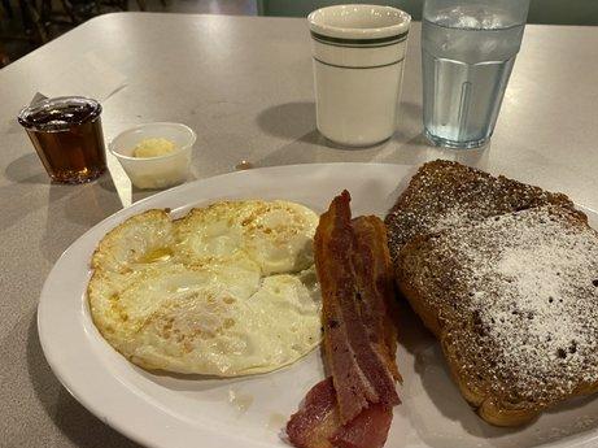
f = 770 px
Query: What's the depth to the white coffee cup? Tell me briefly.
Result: 51.8 cm or so.
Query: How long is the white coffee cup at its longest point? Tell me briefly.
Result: About 9.7 cm, I think.
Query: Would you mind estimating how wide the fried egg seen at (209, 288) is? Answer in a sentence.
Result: I'd put it at 12.5 cm.
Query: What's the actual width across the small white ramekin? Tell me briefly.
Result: 5.4 cm, roughly.
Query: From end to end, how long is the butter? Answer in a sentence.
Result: I make the butter about 3.0 cm.
